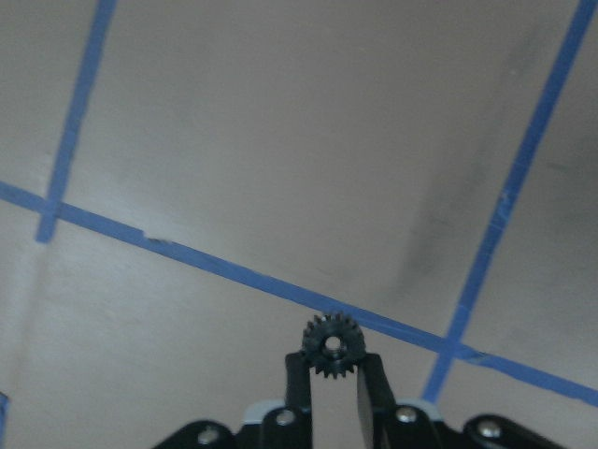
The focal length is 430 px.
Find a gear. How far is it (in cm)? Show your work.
Position in the image: (333, 348)
Endpoints: (329, 313), (336, 376)
Size in pixels = sqrt((336 - 329)^2 + (376 - 313)^2) = 63 px
Real size ≈ 2.2 cm
Distance from the camera = focal length * real size / size in pixels = 430 * 2.2 / 63 = 15.0 cm
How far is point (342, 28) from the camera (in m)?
0.24
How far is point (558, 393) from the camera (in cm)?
26.6
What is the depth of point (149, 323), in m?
0.26
